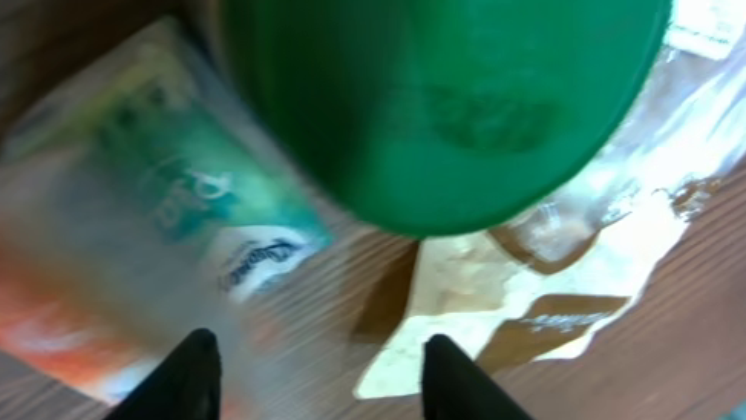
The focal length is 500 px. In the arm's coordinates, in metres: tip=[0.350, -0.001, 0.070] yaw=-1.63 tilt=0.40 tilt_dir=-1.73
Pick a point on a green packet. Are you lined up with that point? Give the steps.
Green packet: at (224, 203)
Spot straight below the gripper: (267, 233)
Error right in the image ≈ -0.010 m
Error up in the image ≈ 0.010 m
Image right, in the arm's axes = (cos(yaw), sin(yaw)) = (cos(-1.63), sin(-1.63)) = (-0.059, -0.998)
Image up, in the arm's axes = (-sin(yaw), cos(yaw)) = (0.998, -0.059)
Move = error right × image right + error up × image up = -0.010 × (-0.059, -0.998) + 0.010 × (0.998, -0.059) = (0.011, 0.009) m
Target = tip + move = (0.350, -0.001) + (0.011, 0.009) = (0.361, 0.008) m
Length of the move = √(0.011² + 0.009²) = 0.014 m
Lined up (within 0.02 m)? 0.014 < 0.02, so yes
